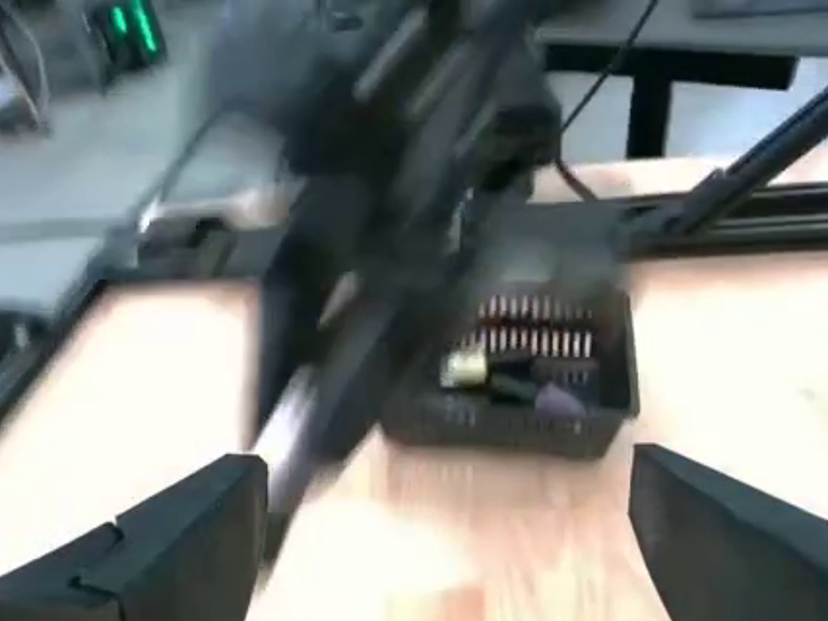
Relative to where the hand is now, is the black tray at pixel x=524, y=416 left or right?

Right.

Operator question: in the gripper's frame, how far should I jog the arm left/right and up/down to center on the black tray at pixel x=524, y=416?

Right: 6.2 cm; down: 9.0 cm.

